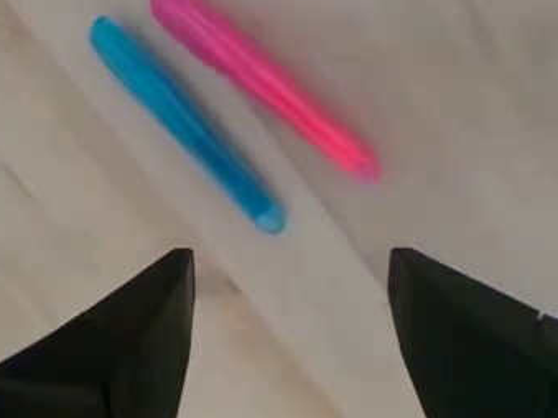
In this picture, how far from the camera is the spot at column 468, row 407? Judging by eye, the spot at column 468, row 407 is 3.1 inches from the camera.
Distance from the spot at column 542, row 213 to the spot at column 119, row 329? The Euclidean distance from the spot at column 119, row 329 to the spot at column 542, row 213 measures 5.6 inches.
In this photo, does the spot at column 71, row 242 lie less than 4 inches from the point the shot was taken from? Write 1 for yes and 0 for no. 0
